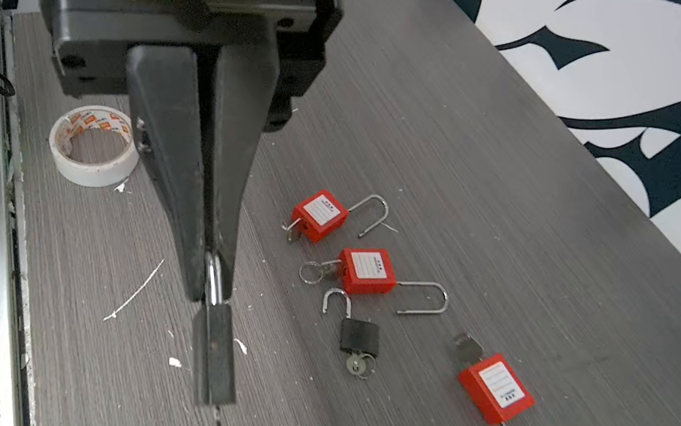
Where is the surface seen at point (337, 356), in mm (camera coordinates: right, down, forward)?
(-5, 122, 385)

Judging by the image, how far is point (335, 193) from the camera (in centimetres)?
50.1

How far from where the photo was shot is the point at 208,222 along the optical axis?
0.141 m

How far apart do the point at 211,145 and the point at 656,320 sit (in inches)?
21.72

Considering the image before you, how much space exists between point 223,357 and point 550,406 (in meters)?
0.401

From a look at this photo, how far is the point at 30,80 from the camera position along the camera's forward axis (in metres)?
0.451

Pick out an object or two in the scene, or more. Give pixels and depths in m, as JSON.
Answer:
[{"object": "black padlock", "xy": [212, 355], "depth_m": 0.117}]

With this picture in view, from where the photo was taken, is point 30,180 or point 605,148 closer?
point 30,180

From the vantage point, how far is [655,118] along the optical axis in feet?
2.144

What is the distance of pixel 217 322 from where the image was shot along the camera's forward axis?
12.3 cm

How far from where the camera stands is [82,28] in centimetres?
11.5

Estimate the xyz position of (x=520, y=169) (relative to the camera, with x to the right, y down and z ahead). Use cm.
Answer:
(21.1, -4.6, 62.7)

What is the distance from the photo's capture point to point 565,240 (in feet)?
1.882

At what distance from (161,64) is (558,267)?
0.512 metres

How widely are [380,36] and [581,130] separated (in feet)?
0.996

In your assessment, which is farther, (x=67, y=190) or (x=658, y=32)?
(x=658, y=32)

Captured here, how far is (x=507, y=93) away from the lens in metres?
0.724

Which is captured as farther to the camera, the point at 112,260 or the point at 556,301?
the point at 556,301
